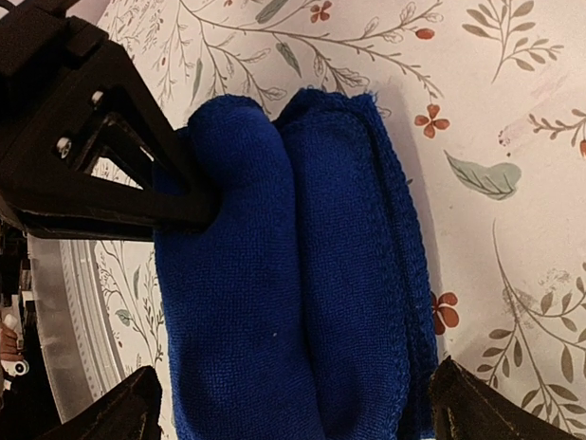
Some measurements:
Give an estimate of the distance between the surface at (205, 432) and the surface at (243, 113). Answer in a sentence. They're about 11.6cm apart.
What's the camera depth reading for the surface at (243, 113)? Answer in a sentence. Its depth is about 11.5cm.
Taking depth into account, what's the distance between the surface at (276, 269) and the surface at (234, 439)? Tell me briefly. Around 6.2cm, point to point.
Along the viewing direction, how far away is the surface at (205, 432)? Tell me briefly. Maybe 9.2cm.
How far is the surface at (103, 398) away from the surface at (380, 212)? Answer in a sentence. My estimate is 10.4cm.
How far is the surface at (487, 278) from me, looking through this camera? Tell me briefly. Somewhere near 9.3cm.
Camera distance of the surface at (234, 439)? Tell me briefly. About 9.1cm.
